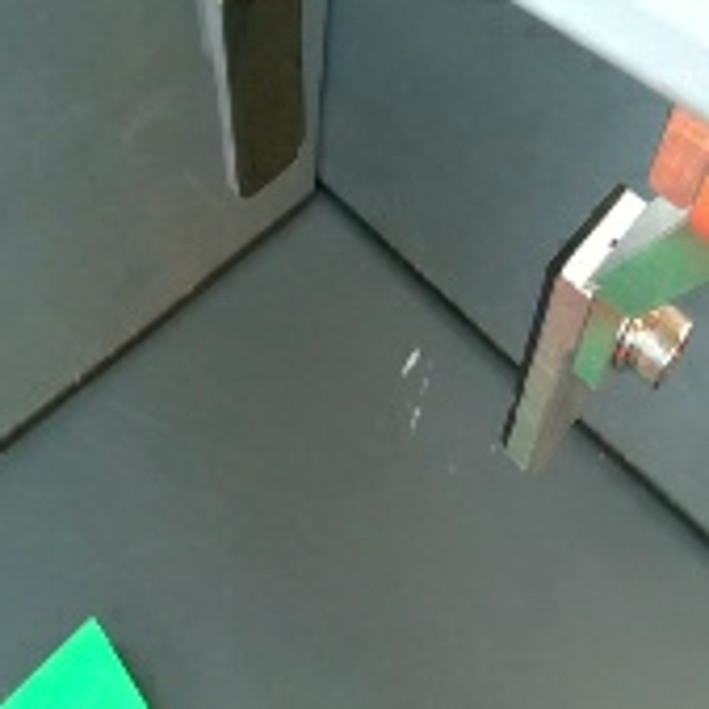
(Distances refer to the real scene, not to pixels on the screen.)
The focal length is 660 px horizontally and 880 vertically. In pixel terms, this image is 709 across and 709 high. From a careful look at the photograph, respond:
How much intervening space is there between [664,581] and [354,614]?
0.497ft

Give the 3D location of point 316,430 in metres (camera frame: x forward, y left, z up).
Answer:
(0.353, 0.020, -0.031)

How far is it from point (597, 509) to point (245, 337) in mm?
205

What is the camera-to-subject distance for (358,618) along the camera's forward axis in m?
0.301

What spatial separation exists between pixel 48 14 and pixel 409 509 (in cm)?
26.5

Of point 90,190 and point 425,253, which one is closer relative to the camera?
point 90,190

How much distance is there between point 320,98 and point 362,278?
0.337ft

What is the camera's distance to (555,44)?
368 millimetres

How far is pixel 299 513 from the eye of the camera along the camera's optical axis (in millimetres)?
327

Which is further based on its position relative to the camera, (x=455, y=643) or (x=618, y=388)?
(x=618, y=388)

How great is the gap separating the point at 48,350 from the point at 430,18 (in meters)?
0.265

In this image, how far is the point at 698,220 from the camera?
3.88 inches

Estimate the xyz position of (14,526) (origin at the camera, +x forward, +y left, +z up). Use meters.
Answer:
(0.319, 0.169, -0.064)

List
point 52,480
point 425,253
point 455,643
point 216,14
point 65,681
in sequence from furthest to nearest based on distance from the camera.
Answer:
point 425,253 > point 52,480 > point 455,643 > point 65,681 > point 216,14

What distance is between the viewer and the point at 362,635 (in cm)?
29.6

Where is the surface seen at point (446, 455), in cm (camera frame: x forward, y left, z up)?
(34.7, -4.9, -4.0)

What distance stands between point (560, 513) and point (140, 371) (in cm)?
23.4

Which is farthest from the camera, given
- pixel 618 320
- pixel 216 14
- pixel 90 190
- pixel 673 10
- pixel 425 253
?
pixel 425 253

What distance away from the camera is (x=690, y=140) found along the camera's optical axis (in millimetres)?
99

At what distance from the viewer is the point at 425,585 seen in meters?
0.310

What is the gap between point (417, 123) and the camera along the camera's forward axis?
409 mm

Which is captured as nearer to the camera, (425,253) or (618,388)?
(618,388)

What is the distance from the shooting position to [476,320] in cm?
38.7
